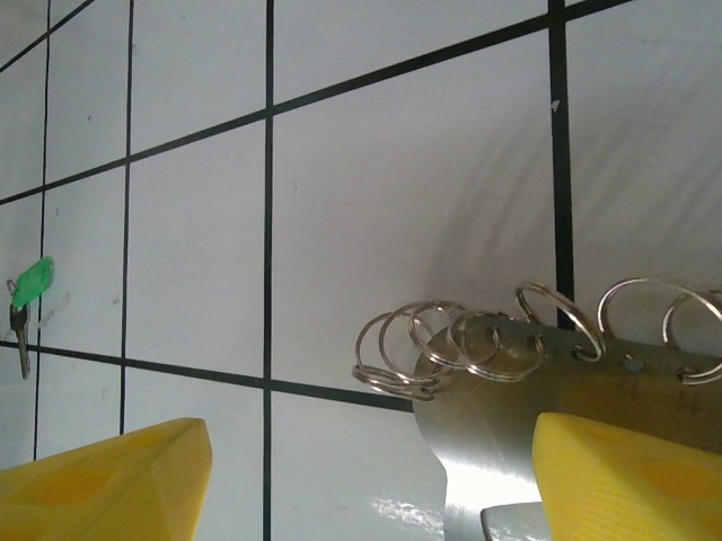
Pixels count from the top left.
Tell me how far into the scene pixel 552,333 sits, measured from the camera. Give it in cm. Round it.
11cm
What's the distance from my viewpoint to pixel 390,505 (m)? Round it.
0.13m
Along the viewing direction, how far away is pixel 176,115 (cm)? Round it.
20cm
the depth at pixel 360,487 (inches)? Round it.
5in
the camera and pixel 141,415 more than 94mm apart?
yes
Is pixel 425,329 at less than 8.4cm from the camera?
no
